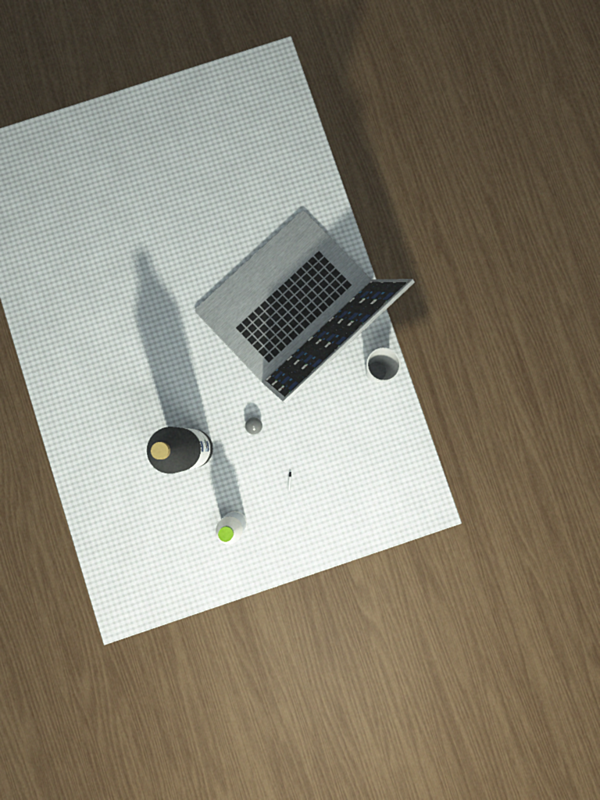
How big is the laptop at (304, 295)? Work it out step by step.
Physical span ≈ 34.5 cm
Edges: (238, 358), (347, 255)
Span in pixels = √((347 − 238)² + (358 − 255)²) = 150 px
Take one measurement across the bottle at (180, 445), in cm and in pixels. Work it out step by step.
Physical span ≈ 8.1 cm
Edges: (180, 427), (180, 471)
Span in pixels = 471 − 427 = 44 px
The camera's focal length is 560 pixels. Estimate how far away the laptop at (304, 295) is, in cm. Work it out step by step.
Depth = focal length × physical span ÷ span in pixels = 560 × 34.5 ÷ 150 = 128.8 cm
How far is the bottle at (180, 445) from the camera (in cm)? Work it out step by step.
Depth = focal length × physical span ÷ span in pixels = 560 × 8.1 ÷ 44 = 103.1 cm
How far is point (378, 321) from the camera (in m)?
1.298
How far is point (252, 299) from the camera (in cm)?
129.0
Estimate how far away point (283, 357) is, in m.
1.280
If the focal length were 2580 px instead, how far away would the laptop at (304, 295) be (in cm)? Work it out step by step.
Depth = focal length × physical span ÷ span in pixels = 2580 × 34.5 ÷ 150 = 593.4 cm
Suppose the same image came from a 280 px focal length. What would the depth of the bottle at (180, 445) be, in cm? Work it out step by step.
Depth = focal length × physical span ÷ span in pixels = 280 × 8.1 ÷ 44 = 51.5 cm
